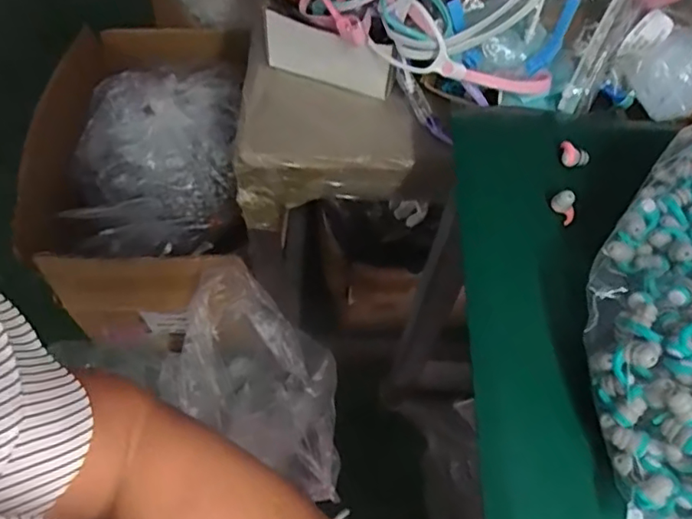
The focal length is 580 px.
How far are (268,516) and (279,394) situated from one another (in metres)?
0.694

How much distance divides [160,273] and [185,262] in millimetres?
57

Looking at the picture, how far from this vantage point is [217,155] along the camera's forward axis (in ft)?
3.167

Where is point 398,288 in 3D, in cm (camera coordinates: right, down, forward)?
(8.7, 4.9, 95.9)

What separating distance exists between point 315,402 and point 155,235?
0.394 meters

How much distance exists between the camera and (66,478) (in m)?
0.260

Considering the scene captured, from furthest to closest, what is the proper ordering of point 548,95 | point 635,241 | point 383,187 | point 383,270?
point 383,270 > point 383,187 > point 548,95 > point 635,241

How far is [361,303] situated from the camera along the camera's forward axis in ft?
3.346

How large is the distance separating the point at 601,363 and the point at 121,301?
0.787 metres

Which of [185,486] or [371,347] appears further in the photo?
[371,347]

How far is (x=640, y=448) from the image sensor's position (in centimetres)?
31.4

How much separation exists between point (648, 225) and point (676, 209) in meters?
0.018

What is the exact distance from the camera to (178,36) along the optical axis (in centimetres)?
108.1

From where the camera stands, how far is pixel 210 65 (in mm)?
990

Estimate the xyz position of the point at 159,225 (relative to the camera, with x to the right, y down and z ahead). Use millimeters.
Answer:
(-320, -59, 996)

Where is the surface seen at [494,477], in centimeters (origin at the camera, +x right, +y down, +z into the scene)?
(8.6, 12.7, 33.7)

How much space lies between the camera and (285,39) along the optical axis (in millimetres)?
573

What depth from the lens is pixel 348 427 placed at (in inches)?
44.65

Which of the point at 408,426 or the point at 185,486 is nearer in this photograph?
the point at 185,486

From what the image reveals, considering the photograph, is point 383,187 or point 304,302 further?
point 304,302

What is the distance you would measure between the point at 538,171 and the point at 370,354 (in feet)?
2.118

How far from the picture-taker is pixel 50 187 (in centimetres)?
101.9

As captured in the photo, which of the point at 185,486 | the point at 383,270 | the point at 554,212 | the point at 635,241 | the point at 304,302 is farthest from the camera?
the point at 304,302
